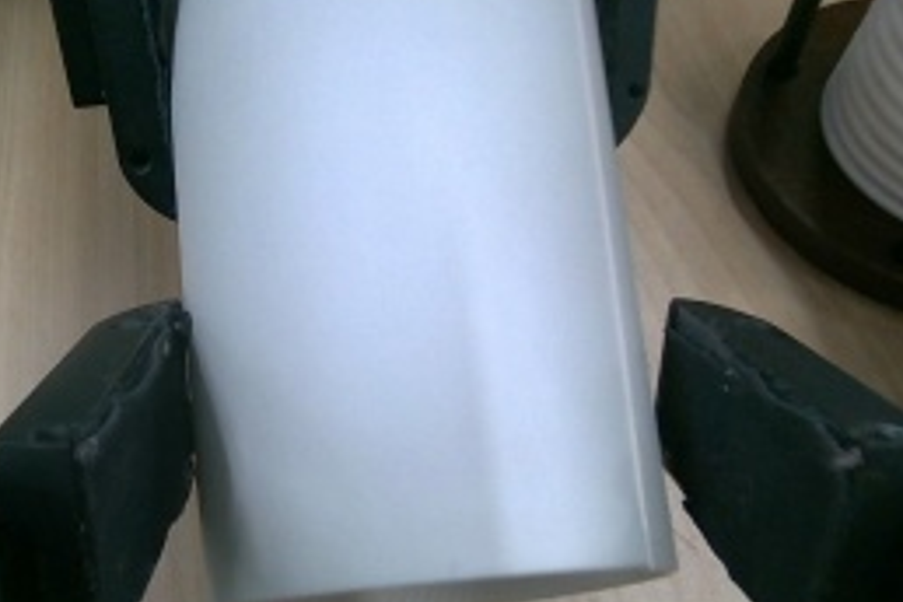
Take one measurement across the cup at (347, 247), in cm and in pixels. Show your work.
True span ≈ 5.0 cm
Opposite edges: (183, 262), (623, 224)
Span in pixels = √((623 − 183)² + (262 − 224)²) = 442 px
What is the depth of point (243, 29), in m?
0.085
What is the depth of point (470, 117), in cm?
7.9
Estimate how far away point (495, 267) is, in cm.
7.6
